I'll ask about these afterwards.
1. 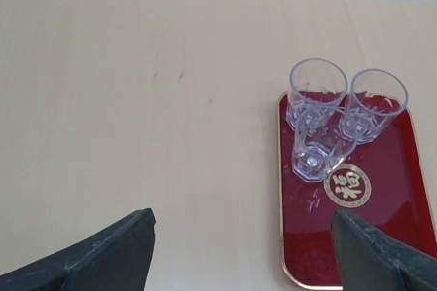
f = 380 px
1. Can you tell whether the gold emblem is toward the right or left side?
right
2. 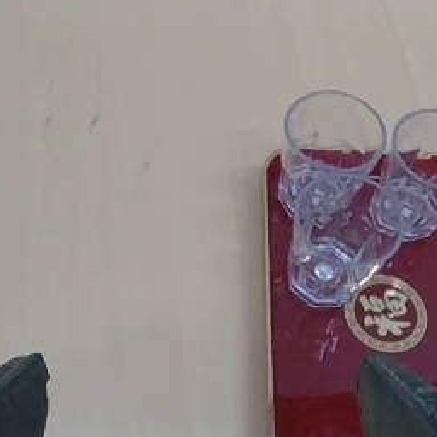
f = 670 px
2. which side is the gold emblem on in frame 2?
right
